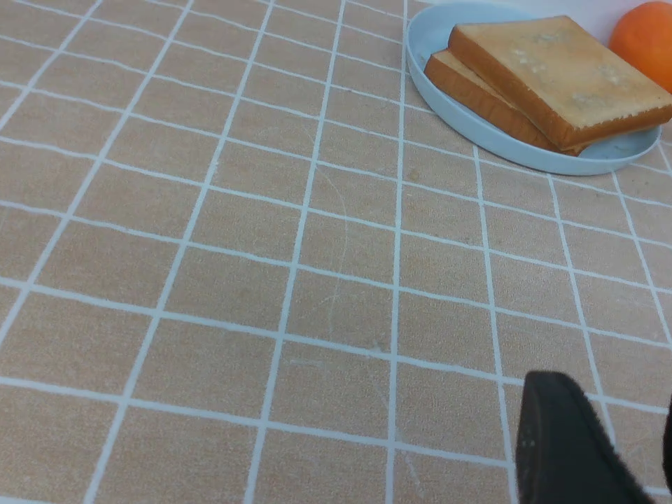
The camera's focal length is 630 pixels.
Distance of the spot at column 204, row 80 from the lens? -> 390 mm
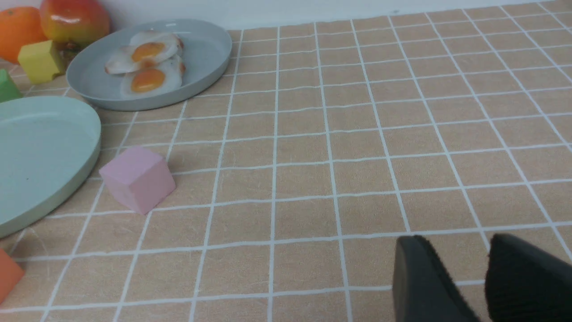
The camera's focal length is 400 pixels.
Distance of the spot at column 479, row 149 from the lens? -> 339 mm
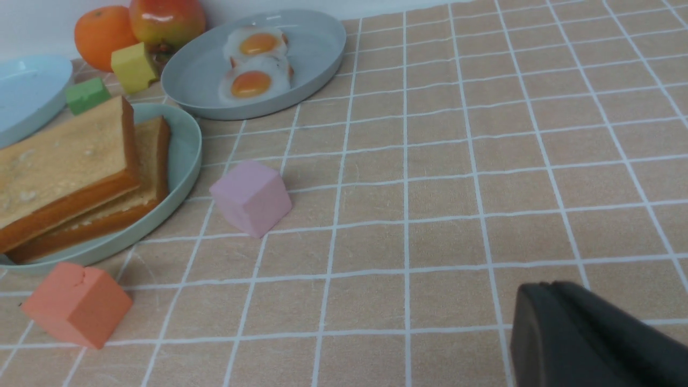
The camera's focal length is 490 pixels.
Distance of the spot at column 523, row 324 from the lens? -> 96 mm
